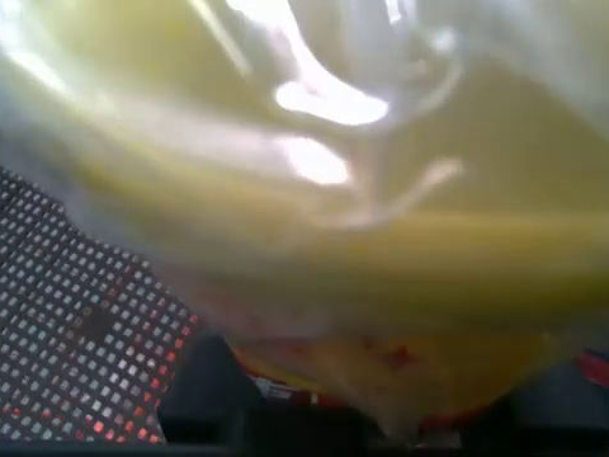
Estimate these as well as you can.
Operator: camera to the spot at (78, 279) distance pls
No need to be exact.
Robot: 357 mm
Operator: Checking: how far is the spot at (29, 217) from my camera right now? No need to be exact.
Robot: 385 mm
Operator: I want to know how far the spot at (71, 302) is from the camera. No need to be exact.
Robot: 350 mm
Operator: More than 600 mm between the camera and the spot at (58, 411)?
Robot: no
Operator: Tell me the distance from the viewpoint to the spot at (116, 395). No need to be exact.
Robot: 318 mm
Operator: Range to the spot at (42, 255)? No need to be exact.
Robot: 369 mm
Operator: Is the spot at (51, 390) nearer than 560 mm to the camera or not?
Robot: yes
